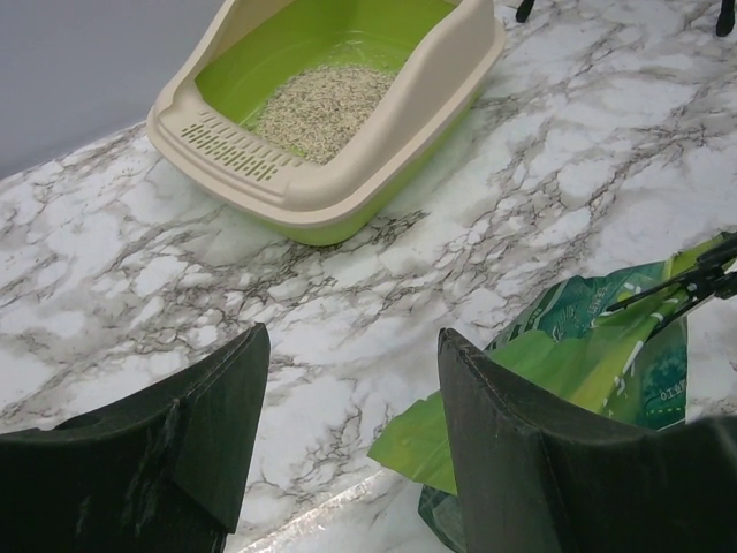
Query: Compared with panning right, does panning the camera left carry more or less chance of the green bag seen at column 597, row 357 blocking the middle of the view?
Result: less
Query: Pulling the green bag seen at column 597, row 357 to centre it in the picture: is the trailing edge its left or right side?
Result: right
